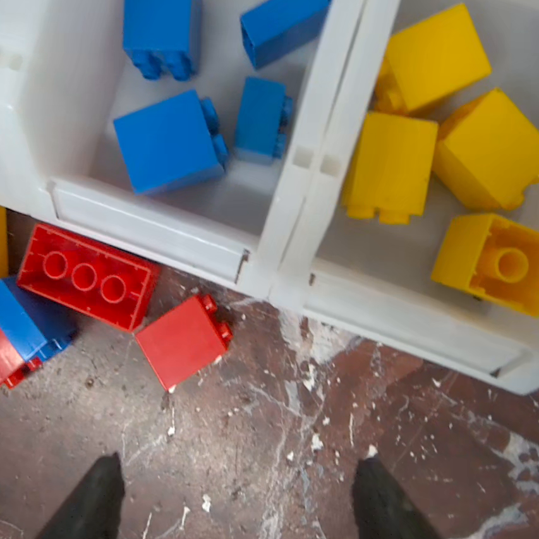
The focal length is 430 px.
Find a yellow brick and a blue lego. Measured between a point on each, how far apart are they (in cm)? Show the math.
Yellow brick: pixel (435, 60), depth ~ 18.8 cm
Blue lego: pixel (174, 146), depth ~ 18.3 cm
Offset across the image ~ 12.0 cm
Depth offset = 18.8 - 18.3 = 0.5 cm
Distance = sqrt(offset across the image**2 + depth offset**2) = sqrt(12.0**2 + 0.5**2) = 12.0 cm
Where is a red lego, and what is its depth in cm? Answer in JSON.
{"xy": [72, 270], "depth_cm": 21.7}
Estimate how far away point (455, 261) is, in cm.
19.4
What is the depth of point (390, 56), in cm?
19.0
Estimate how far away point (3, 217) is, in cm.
23.3
